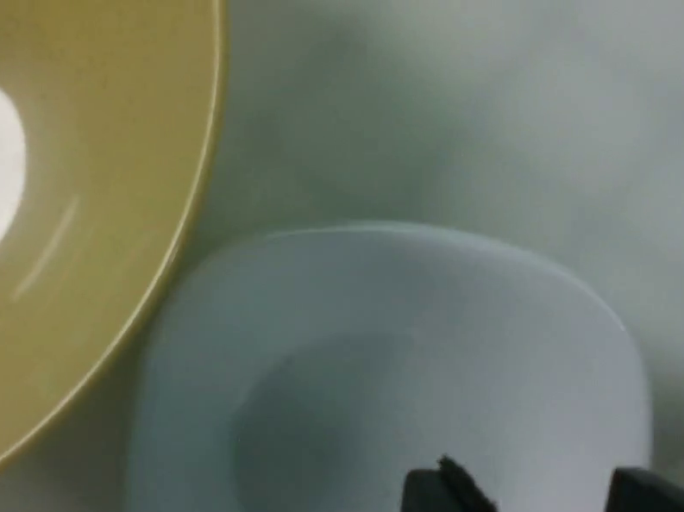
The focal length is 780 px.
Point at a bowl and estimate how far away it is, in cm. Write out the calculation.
Position in the image: (369, 347)
Edges: (134, 421), (650, 421)
Apparent size = 650 − 134 = 516 px
True size ≈ 14.1 cm
Depth = focal length × true size ÷ apparent size = 780 × 14.1 ÷ 516 = 21.3 cm
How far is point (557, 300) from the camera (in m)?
0.217
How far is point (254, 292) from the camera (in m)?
0.222
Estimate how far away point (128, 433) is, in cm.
22.6
